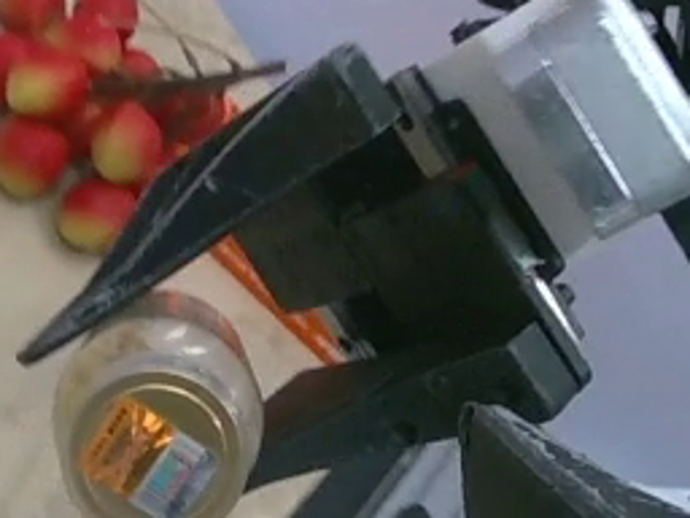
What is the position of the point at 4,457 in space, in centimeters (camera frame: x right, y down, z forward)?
(-14.9, 8.7, 44.6)

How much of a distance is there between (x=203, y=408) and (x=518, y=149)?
0.315ft

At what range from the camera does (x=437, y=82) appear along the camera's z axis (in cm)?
25.8

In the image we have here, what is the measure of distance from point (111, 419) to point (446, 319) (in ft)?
0.33

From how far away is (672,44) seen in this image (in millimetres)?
302

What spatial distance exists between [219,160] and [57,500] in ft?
0.84

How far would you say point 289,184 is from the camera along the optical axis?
258 mm

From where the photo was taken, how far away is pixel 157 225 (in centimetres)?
27.6

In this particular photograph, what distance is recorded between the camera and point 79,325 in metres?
0.27

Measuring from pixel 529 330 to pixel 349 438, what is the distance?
0.181ft

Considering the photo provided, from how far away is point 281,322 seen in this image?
643 millimetres

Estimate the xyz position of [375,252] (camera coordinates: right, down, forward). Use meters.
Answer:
(0.007, -0.002, 0.282)

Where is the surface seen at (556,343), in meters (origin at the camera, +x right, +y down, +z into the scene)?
(0.049, 0.020, 0.257)

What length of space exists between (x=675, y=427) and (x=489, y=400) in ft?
1.86

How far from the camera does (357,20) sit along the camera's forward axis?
0.77 meters

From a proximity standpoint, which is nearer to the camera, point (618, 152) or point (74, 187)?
point (618, 152)

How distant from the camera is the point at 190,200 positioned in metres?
0.26

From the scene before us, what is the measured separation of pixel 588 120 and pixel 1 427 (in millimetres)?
330

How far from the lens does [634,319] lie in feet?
2.53
